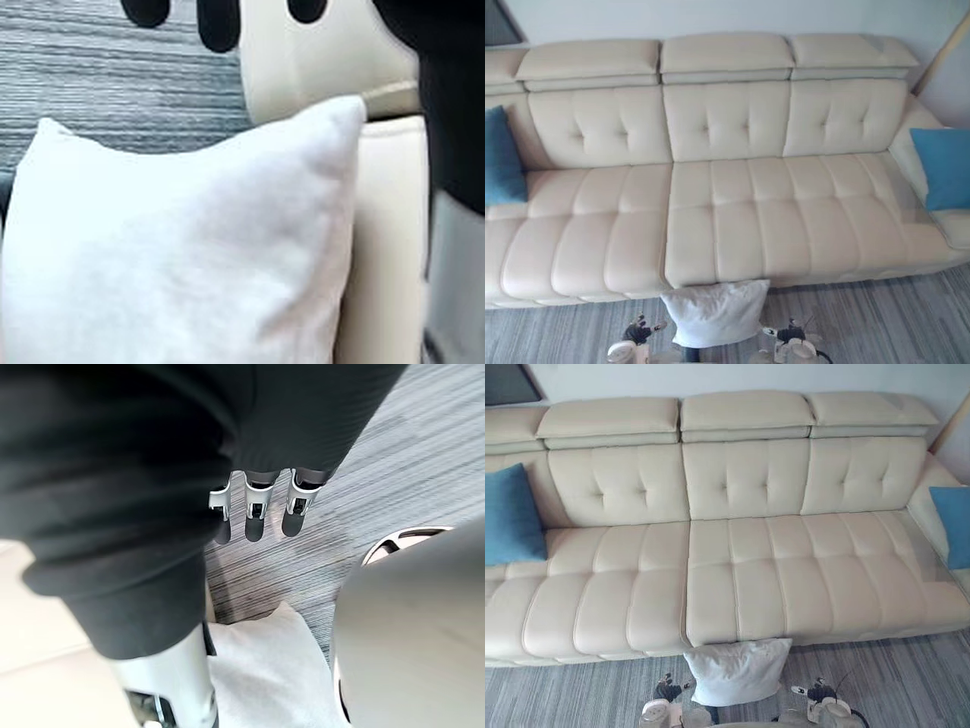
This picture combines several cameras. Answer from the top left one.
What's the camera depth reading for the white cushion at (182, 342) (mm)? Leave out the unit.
300
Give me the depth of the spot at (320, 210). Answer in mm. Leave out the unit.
285
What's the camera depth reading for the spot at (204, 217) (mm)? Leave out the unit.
288
